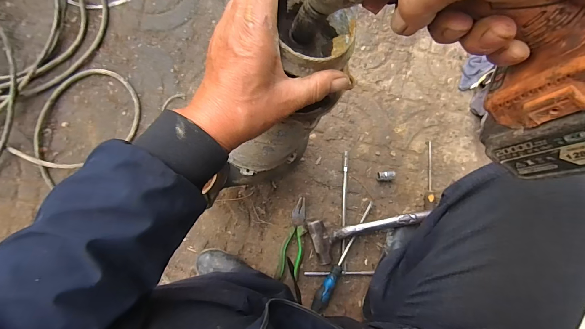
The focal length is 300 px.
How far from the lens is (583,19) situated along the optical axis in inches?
6.35

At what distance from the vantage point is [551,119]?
0.612 ft

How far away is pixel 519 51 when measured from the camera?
0.178 m

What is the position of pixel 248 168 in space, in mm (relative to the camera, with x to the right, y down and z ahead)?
(-75, 6, 512)

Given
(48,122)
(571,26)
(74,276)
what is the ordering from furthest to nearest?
(48,122)
(74,276)
(571,26)

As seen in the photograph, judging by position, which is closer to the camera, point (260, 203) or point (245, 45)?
point (245, 45)

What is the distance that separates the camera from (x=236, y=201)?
0.681m

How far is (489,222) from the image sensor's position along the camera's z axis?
36.5 cm

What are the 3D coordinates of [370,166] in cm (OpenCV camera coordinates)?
(19.0, 0.5, 71.6)

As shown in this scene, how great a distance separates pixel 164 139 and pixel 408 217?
585 millimetres

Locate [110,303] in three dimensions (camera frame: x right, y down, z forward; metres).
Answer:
(-0.129, 0.099, 0.210)

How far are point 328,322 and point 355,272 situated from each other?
1.253 feet

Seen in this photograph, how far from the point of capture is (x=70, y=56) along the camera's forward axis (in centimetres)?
63.5

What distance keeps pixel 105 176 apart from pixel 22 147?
0.609 meters

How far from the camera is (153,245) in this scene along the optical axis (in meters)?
0.226

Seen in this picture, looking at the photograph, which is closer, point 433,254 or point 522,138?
point 522,138

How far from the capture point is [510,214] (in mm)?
350

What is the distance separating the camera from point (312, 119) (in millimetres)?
317

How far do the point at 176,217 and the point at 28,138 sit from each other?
0.627 meters

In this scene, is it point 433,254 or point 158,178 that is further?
point 433,254

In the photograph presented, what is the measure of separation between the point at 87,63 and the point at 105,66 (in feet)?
0.118

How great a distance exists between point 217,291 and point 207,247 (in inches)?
13.94

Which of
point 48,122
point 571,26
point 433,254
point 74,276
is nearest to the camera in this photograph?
point 571,26
